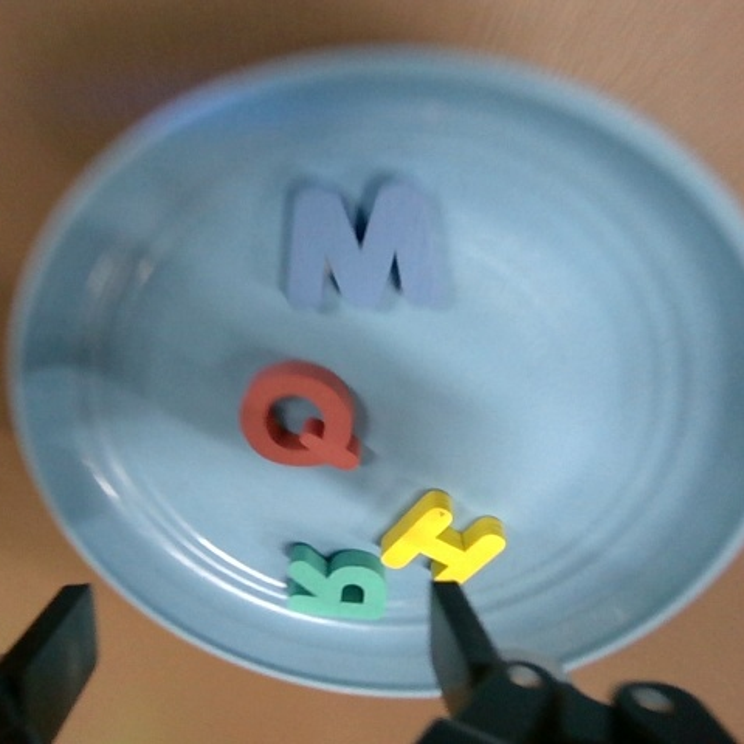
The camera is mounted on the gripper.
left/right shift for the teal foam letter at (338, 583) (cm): 2.3 to the right
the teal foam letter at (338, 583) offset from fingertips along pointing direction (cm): 3.5
